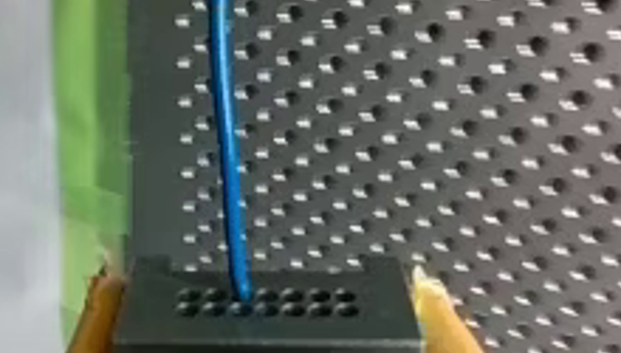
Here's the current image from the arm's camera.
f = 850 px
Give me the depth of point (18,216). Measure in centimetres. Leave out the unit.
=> 48.2
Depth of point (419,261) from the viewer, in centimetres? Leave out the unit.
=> 40.9
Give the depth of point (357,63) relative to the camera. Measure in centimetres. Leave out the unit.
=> 36.7
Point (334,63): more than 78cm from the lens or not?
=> No
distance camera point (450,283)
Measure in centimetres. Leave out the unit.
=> 41.0
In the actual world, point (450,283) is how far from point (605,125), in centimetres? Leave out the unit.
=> 10.6
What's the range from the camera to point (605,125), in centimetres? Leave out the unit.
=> 35.1
